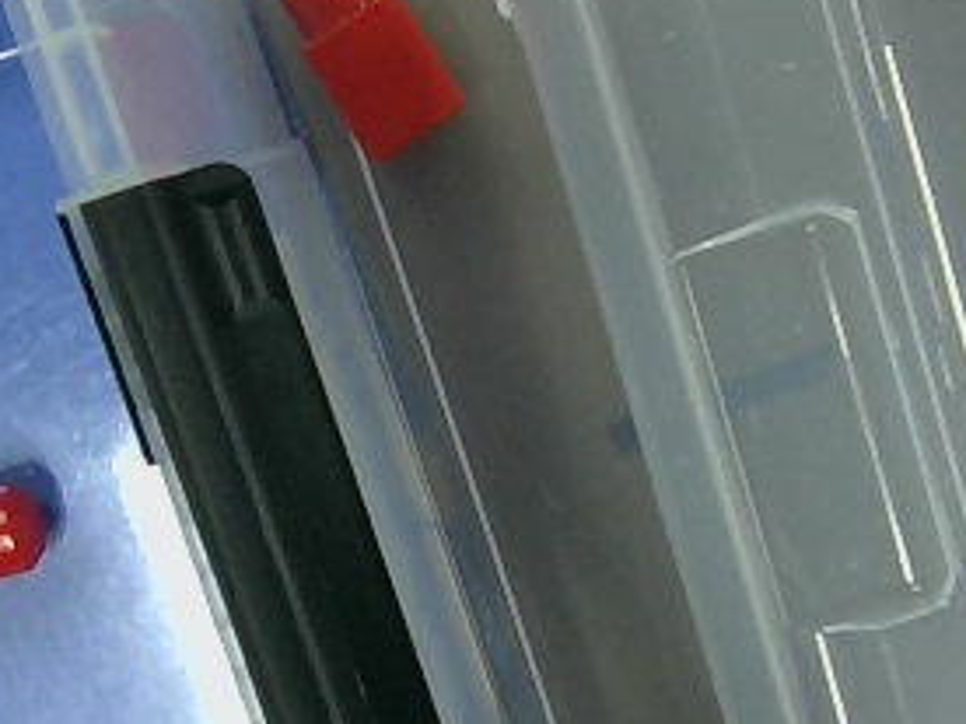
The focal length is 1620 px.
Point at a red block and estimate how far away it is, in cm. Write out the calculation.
Pixel: (369, 50)
Edges: (320, 75), (412, 18)
Span in pixels = √((412 - 320)² + (75 - 18)²) = 108 px
True span ≈ 3.0 cm
Distance from the camera = focal length · true span / span in pixels = 1620 · 3.0 / 108 = 45.0 cm
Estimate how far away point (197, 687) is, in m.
0.499
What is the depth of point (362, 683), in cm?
32.6
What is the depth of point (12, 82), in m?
0.474
